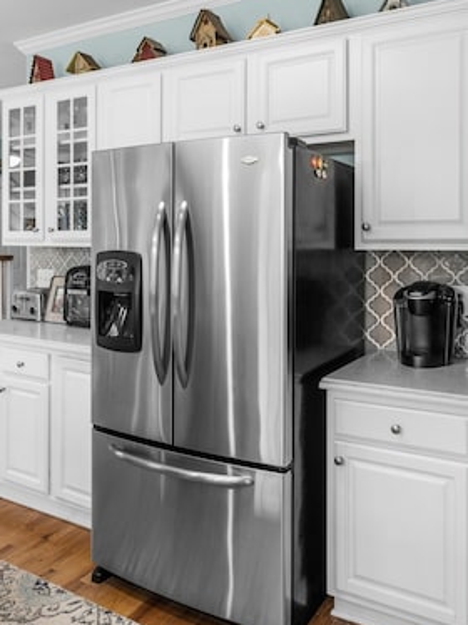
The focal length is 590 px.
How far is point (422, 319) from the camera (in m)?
2.29
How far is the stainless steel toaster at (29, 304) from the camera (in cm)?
355.9
